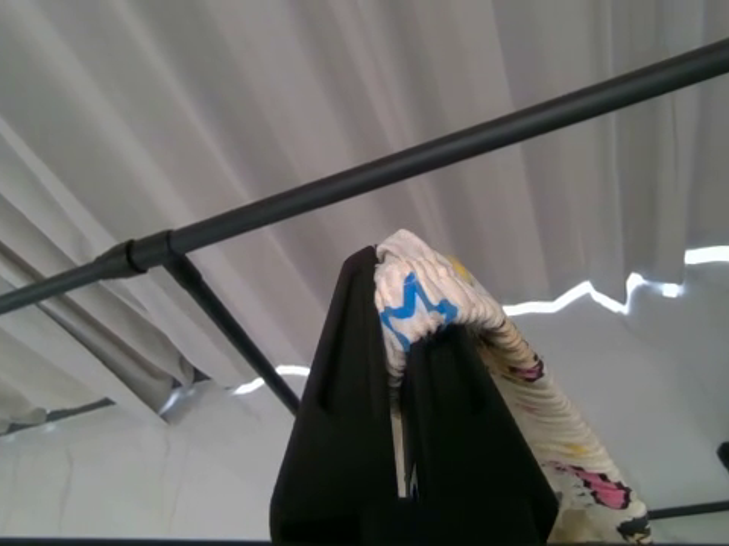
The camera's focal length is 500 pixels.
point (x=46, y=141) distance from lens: 1088 mm
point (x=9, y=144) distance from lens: 1064 mm
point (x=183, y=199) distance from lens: 1233 mm
